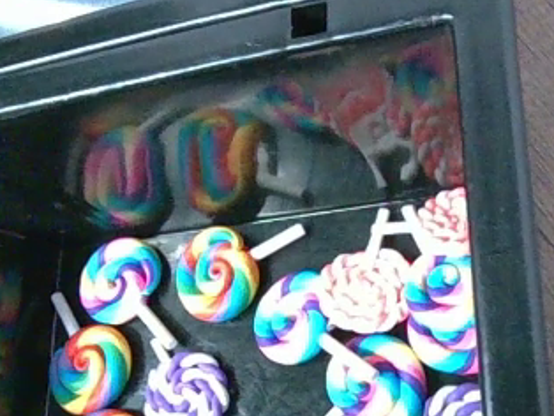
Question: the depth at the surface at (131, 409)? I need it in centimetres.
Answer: 20.4 cm

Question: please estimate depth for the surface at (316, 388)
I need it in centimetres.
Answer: 18.0 cm

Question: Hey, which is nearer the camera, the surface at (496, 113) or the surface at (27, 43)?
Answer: the surface at (496, 113)

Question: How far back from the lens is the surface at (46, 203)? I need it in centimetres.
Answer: 19.5 cm

